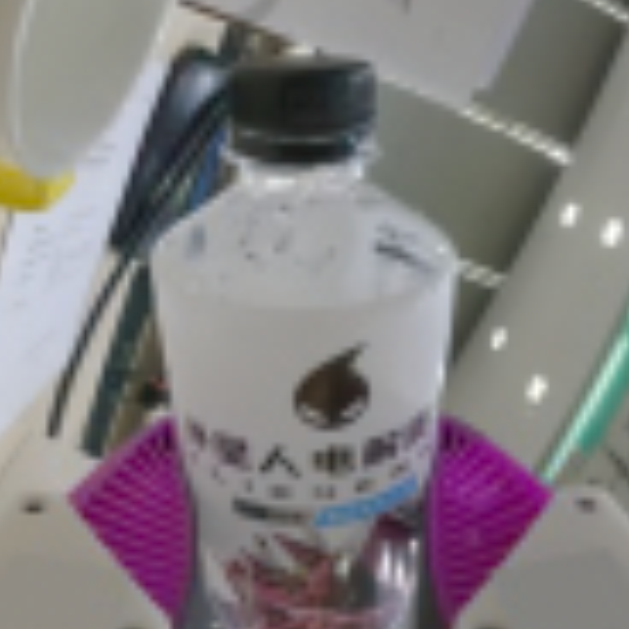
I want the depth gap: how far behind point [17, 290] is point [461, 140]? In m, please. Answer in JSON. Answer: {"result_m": 4.53}
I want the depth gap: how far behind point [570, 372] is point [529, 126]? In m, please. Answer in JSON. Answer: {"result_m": 1.03}
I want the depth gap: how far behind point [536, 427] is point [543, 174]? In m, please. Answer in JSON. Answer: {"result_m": 1.07}
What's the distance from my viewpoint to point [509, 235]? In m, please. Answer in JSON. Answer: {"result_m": 5.25}
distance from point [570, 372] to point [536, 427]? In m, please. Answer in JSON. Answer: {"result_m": 0.46}
